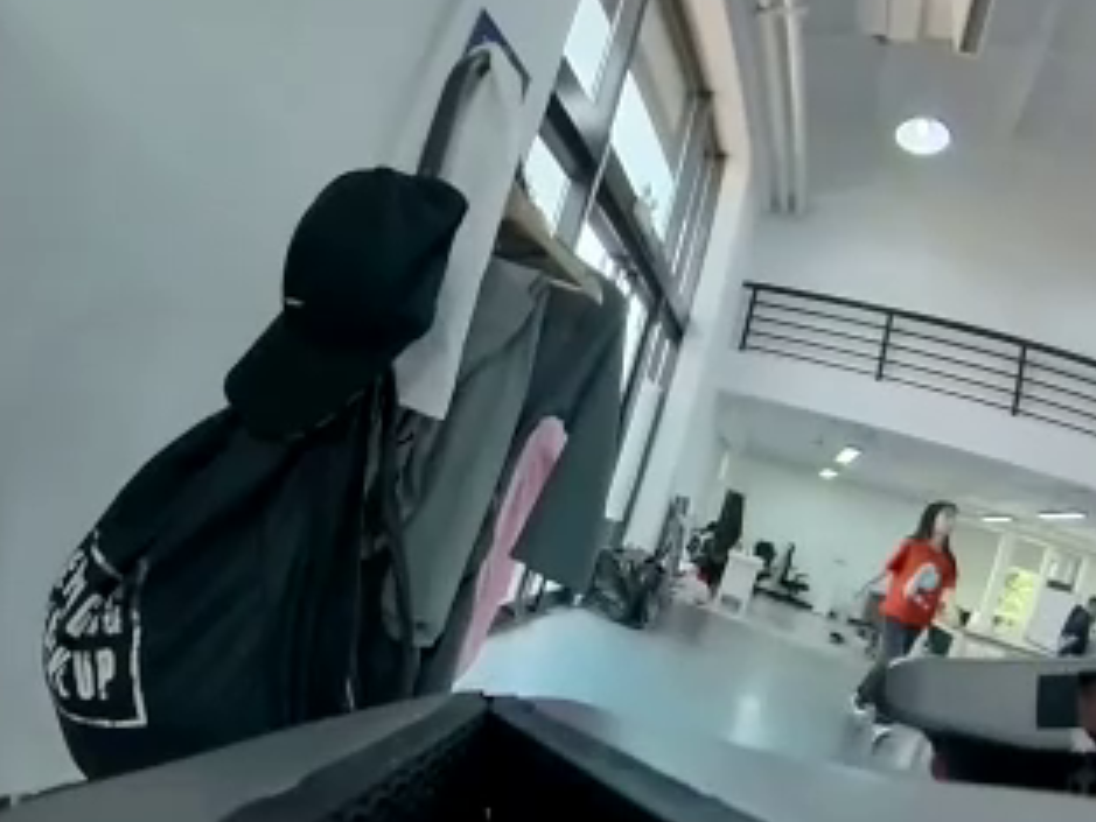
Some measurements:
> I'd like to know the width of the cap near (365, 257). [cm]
about 11.6 cm
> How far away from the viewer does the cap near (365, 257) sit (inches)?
about 15.0 in
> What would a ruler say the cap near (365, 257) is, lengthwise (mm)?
about 236 mm
